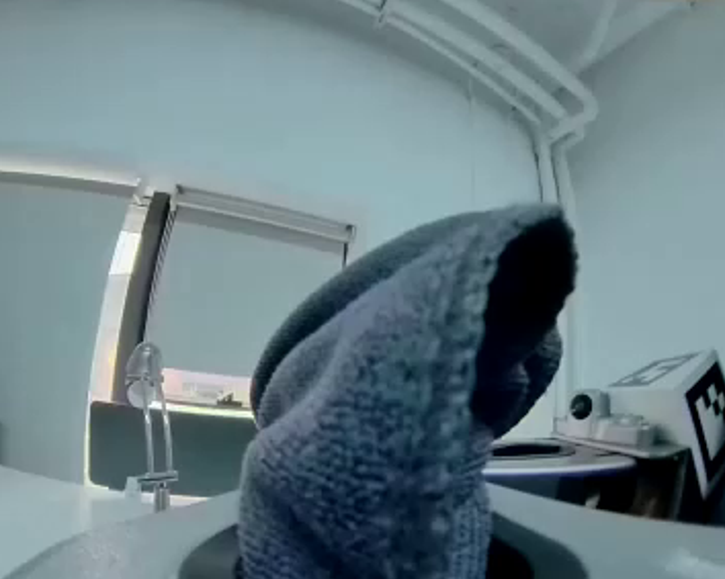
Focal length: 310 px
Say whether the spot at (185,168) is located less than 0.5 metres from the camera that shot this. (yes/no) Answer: No.
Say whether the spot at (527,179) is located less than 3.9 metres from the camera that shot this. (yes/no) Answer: Yes.
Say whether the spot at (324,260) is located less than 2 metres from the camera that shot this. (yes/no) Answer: Yes.
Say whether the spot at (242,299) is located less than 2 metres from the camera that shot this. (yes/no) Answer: Yes.
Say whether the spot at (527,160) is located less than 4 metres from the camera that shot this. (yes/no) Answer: Yes.
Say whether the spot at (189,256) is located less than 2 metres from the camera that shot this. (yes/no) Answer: Yes.
